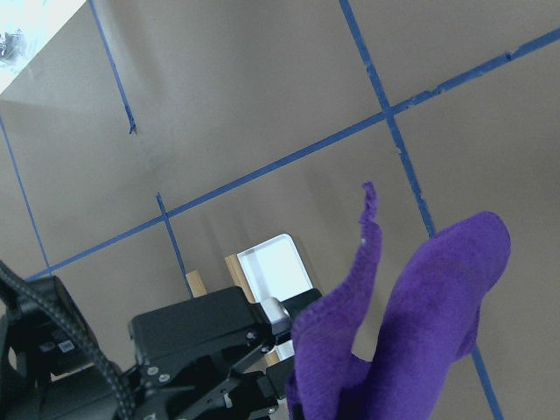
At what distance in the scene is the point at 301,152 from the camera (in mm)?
530

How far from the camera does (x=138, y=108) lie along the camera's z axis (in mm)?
674

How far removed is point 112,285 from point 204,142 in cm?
37.0

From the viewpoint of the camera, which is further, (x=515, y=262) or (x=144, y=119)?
(x=144, y=119)

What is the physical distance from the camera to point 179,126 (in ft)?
2.076

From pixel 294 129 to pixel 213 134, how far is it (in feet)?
0.448

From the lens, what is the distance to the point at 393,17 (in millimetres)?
446

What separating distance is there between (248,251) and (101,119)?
377 millimetres

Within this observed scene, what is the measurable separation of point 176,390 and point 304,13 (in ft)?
1.465

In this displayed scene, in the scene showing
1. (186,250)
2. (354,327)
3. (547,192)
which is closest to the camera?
(354,327)

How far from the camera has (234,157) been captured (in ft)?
1.926

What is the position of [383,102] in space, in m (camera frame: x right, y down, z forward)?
(0.118, -0.122, 0.466)

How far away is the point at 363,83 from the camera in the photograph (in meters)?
0.474

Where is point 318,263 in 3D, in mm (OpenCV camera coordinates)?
(51, 74, 541)

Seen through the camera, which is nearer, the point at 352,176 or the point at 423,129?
the point at 423,129

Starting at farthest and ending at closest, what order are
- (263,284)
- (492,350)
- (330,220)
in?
(263,284)
(330,220)
(492,350)

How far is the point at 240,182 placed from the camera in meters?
0.589

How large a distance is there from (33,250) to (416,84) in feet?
2.911

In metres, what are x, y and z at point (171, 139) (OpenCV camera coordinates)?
(-0.176, -0.111, 0.647)

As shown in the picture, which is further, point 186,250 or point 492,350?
point 186,250

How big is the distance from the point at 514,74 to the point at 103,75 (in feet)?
2.068

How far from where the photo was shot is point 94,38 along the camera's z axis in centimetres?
70.6

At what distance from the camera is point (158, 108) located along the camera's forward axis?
65.0cm
